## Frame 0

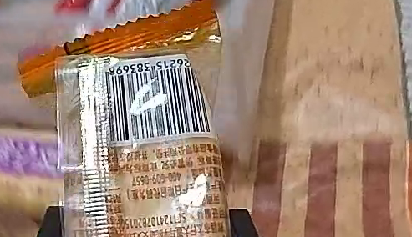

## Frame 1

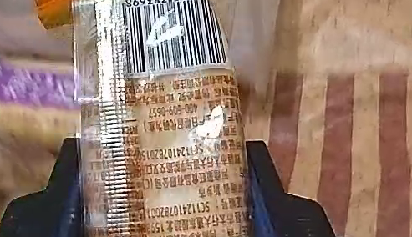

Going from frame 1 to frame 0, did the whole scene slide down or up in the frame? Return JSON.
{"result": "down"}

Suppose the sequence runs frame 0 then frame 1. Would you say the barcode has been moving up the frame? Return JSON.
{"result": "yes"}

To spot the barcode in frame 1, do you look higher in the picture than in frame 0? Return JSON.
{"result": "yes"}

